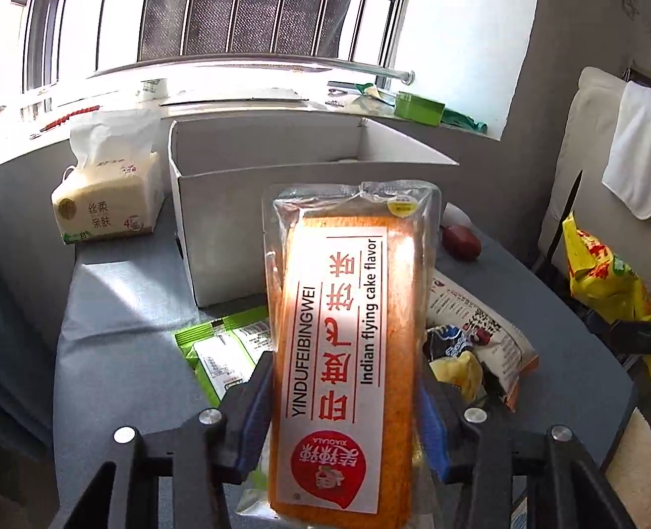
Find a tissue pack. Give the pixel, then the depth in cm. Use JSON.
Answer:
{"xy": [106, 203], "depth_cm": 27.9}

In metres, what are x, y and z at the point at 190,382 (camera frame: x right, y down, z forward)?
(-0.098, 0.083, 0.192)

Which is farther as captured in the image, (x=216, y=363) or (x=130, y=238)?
(x=130, y=238)

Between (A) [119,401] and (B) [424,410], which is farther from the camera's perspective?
(A) [119,401]

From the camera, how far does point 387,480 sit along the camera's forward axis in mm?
79

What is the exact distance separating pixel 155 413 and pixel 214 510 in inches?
6.40

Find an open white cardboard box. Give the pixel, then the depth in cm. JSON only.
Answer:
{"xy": [230, 233], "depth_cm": 22.3}

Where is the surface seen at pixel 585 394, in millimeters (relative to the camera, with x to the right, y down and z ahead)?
(271, 133, 208)

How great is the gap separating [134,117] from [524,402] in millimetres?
518

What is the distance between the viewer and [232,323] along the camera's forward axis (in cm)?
22.5

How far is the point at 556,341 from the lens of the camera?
269 mm

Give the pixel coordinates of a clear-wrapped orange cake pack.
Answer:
[349, 332]

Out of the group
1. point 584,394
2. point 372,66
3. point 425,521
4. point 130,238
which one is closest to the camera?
point 425,521

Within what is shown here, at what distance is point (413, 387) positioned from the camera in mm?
95

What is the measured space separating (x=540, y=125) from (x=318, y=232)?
0.919 meters

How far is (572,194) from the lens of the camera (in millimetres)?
602

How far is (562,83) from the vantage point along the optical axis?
584 millimetres

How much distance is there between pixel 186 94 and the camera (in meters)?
0.525

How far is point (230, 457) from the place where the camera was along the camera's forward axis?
62 millimetres

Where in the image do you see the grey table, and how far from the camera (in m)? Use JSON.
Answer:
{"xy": [116, 312], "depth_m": 0.226}

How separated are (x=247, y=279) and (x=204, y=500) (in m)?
0.218
